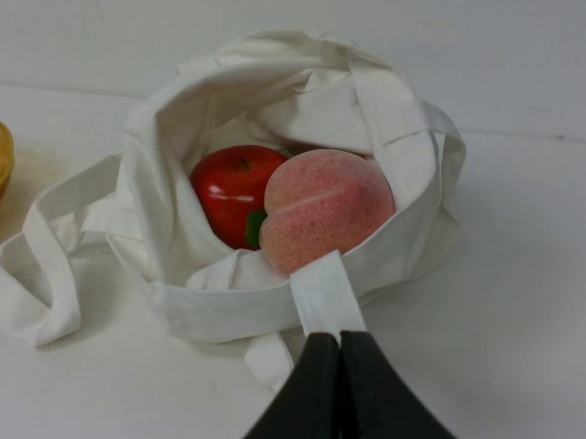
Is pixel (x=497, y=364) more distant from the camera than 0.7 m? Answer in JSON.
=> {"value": false}
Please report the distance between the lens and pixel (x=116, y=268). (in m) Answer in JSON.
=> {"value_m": 0.384}
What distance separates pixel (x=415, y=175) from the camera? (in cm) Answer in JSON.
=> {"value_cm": 28.9}
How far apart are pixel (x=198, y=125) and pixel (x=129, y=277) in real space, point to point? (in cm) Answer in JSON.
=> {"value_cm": 11.1}
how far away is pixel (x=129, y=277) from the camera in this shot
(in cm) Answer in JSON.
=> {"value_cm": 37.6}
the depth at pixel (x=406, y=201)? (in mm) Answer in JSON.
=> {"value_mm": 285}
